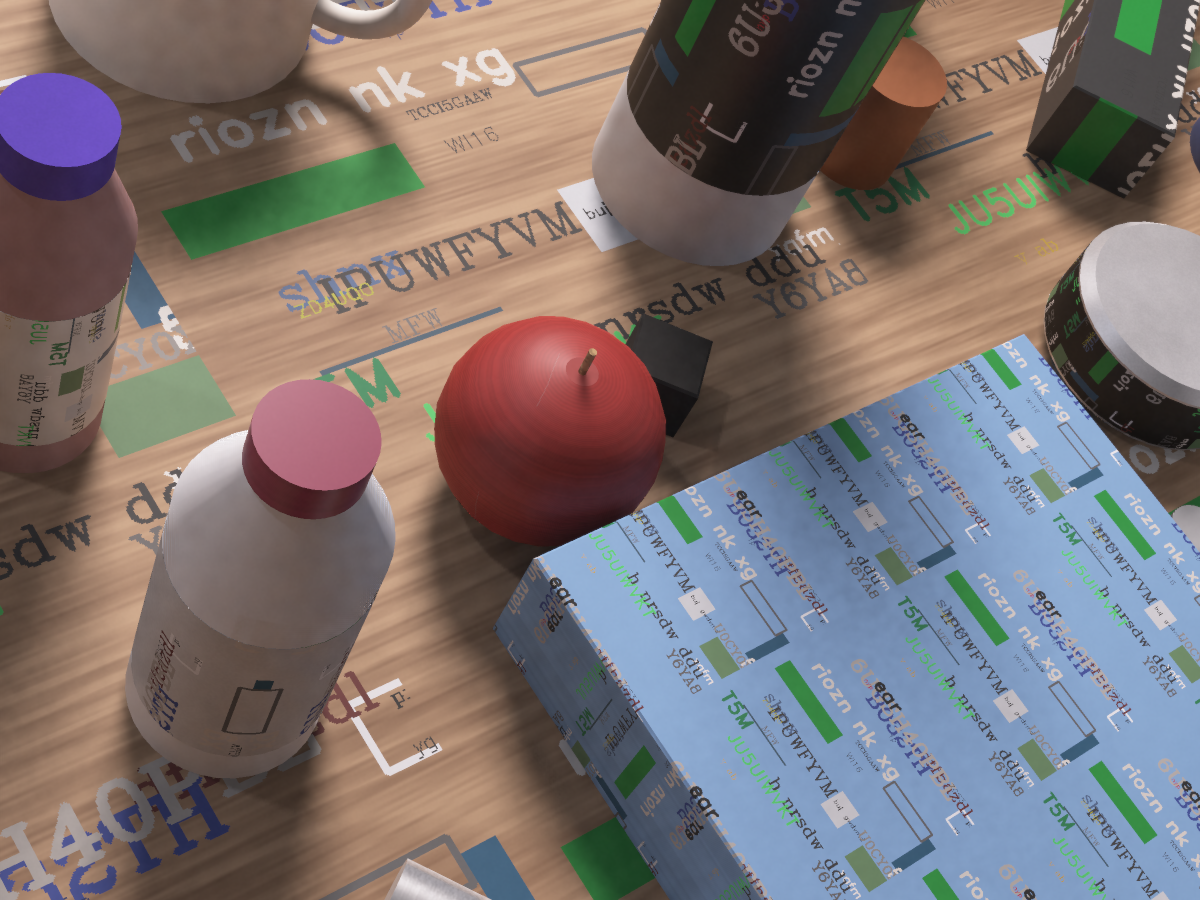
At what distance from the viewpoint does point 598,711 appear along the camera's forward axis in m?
0.55

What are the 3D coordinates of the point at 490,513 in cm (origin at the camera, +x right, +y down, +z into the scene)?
(-3.2, 1.9, 57.2)

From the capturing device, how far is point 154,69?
645 millimetres

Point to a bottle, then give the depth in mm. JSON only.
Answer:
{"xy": [261, 583], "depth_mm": 454}

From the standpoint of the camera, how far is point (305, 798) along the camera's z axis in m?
0.54

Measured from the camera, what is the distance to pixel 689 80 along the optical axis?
632 mm

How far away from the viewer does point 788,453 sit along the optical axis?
0.60 meters

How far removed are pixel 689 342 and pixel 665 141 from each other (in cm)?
7.1

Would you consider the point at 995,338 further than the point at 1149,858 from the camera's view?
Yes

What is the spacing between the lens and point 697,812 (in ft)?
1.73

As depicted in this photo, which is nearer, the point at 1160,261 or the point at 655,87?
the point at 655,87

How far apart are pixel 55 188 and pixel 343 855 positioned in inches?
7.68

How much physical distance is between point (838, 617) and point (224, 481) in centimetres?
20.2

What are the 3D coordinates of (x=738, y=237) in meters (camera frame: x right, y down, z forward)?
(0.049, -0.075, 0.682)

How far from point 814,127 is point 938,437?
0.11 meters

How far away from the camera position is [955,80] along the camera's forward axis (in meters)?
0.79

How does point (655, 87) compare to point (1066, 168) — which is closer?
point (655, 87)

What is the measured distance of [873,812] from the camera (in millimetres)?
539
